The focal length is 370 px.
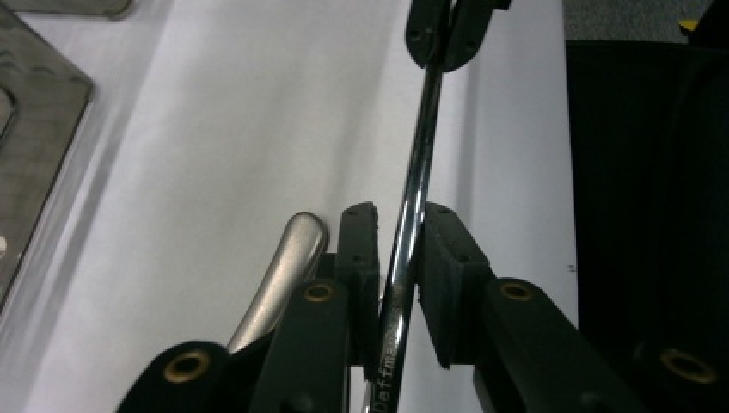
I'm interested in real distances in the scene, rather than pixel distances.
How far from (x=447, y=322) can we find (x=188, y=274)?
0.421 ft

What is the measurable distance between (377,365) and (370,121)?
0.126 meters

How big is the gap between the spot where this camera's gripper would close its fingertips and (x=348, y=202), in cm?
5.8

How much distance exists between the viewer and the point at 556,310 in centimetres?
6.4

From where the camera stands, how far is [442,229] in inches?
3.44

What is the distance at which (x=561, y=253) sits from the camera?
0.154 m

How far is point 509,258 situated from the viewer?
0.155 metres

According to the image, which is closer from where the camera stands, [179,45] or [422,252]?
[422,252]

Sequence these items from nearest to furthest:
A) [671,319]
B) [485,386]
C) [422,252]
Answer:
[485,386] < [422,252] < [671,319]

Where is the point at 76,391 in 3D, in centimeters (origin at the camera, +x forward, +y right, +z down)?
(15.1, -11.8, 7.5)

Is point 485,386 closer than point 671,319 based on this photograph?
Yes

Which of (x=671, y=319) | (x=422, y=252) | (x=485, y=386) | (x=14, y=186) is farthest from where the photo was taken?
(x=671, y=319)

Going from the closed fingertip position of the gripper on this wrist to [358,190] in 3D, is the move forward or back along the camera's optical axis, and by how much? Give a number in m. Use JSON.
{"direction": "forward", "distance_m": 0.056}

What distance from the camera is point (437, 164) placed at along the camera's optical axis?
17.1 centimetres

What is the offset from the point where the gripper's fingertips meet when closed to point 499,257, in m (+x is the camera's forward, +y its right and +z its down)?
(0.042, 0.047, 0.014)

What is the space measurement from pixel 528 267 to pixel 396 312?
91 mm

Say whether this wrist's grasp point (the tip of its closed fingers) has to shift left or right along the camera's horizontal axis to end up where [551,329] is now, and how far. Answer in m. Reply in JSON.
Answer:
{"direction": "right", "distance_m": 0.020}

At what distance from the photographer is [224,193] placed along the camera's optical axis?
174mm

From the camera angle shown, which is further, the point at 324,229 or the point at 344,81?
the point at 344,81

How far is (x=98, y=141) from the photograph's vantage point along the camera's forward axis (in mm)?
189

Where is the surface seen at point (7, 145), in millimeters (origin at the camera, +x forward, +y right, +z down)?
(157, -151, -26)

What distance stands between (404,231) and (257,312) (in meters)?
0.090

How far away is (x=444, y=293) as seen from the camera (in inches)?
3.04

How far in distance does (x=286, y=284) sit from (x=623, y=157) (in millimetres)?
213

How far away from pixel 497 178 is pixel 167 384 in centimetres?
14.9

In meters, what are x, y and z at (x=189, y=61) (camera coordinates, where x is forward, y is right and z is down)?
(0.201, -0.094, -0.079)

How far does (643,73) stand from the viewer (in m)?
0.254
